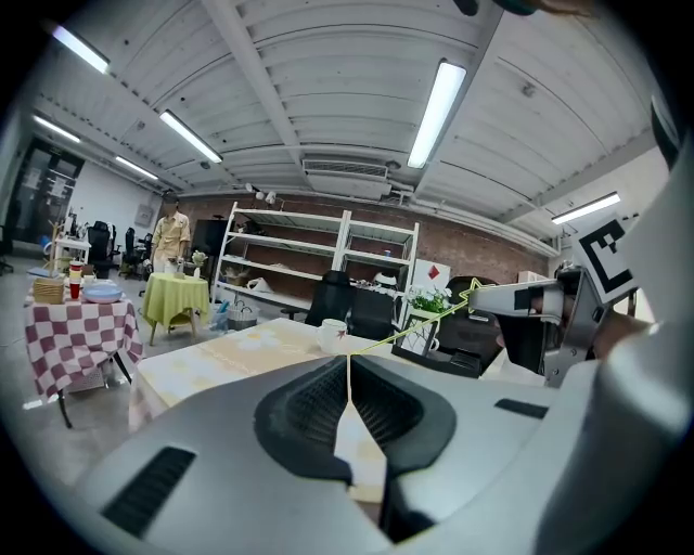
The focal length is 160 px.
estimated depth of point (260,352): 0.37 m
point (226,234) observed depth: 2.31 m
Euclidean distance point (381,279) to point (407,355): 1.67 m
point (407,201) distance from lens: 2.52 m
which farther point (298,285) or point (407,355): point (298,285)
